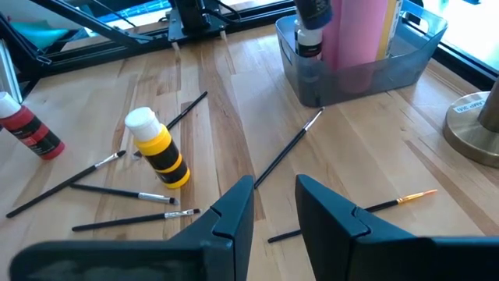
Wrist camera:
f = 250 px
how much do we translate the arm in the plane normal to the approach direction to target the thin brush at pixel (164, 215)
Round it.

11 centimeters left and 11 centimeters down

So is the yellow striped bottle left of the fingers, or right of them?

left

The white cap at pixel (143, 123), left or right of the fingertips, and how much? Round it.

11 centimeters left

Approach-axis distance from fingertips to the yellow striped bottle, please. Round it.

around 13 centimeters

